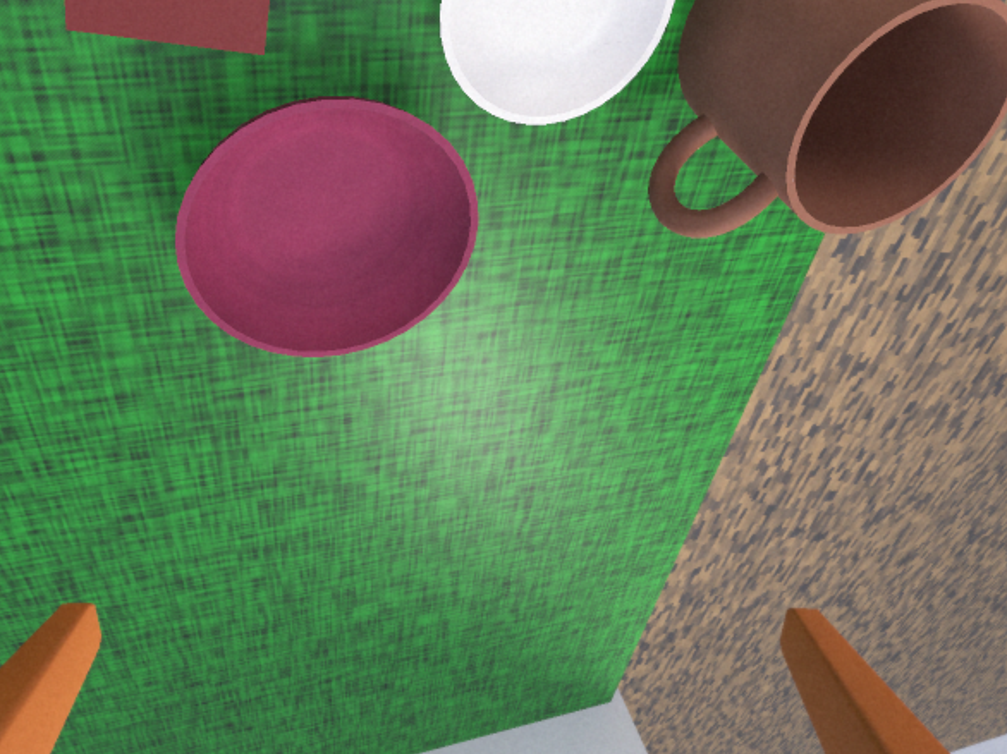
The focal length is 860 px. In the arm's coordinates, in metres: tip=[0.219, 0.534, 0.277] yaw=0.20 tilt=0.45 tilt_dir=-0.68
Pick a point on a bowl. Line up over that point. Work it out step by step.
Bowl: at (325, 227)
Going straight down, the gripper lands at: (249, 25)
Gap right in the picture ≈ 0.017 m
Gap up in the picture ≈ -0.077 m
Picture right, in the arm's axes = (cos(yaw), sin(yaw)) = (cos(0.20), sin(0.20)) = (0.980, 0.199)
Picture up, in the arm's axes = (-sin(yaw), cos(yaw)) = (-0.199, 0.980)
Move = gap right × picture right + gap up × picture up = 0.017 × (0.980, 0.199) + (-0.077) × (-0.199, 0.980) = (0.032, -0.072) m
New position = tip + move = (0.219, 0.534) + (0.032, -0.072) = (0.251, 0.462) m
Distance to move = √(0.032² + (-0.072)²) = 0.079 m
Lined up before moving (within 0.02 m)? 0.079 ≥ 0.02, so no
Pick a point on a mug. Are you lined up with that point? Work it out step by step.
Mug: at (863, 122)
Going straight down, the gripper lands at: (249, 25)
Gap right in the picture ≈ 0.227 m
Gap up in the picture ≈ -0.047 m
Picture right, in the arm's axes = (cos(yaw), sin(yaw)) = (cos(0.20), sin(0.20)) = (0.980, 0.199)
Picture up, in the arm's axes = (-sin(yaw), cos(yaw)) = (-0.199, 0.980)
Move = gap right × picture right + gap up × picture up = 0.227 × (0.980, 0.199) + (-0.047) × (-0.199, 0.980) = (0.232, -0.001) m
New position = tip + move = (0.219, 0.534) + (0.232, -0.001) = (0.451, 0.533) m
Distance to move = √(0.232² + (-0.001)²) = 0.232 m
Lined up (within 0.02 m)? 0.232 ≥ 0.02, so no
